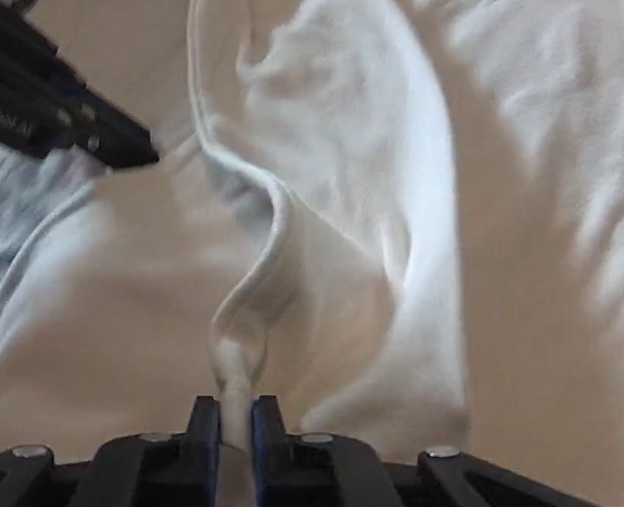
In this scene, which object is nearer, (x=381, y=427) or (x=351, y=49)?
(x=381, y=427)

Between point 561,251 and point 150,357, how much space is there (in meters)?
0.148

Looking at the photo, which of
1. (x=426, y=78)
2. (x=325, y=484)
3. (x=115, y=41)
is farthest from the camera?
(x=115, y=41)

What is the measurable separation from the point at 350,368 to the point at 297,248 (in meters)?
0.040

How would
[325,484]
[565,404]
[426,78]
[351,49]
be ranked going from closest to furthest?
[325,484] → [565,404] → [426,78] → [351,49]

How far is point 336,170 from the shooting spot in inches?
8.98

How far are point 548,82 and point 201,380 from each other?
19.7 cm

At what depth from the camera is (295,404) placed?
0.529 ft

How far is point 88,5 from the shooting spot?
1.159ft

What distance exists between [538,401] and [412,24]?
19.0 centimetres

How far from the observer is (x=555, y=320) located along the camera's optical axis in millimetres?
185

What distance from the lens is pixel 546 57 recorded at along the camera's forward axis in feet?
0.814

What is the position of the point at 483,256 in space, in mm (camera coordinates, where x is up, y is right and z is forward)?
(-1, 62, 202)

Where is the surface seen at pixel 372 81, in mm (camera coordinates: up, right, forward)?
(77, 28, 250)

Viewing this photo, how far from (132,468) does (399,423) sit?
8.4 cm

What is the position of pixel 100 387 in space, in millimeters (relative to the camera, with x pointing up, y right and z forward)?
(-41, -64, 164)

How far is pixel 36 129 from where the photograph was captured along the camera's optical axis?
0.602ft

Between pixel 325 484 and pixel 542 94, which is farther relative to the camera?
pixel 542 94

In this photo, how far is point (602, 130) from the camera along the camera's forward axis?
0.223m

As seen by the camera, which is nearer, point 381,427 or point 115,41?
point 381,427

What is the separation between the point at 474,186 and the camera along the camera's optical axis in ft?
0.715

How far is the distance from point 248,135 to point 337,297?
100mm

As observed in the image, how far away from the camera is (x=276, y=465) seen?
0.305ft
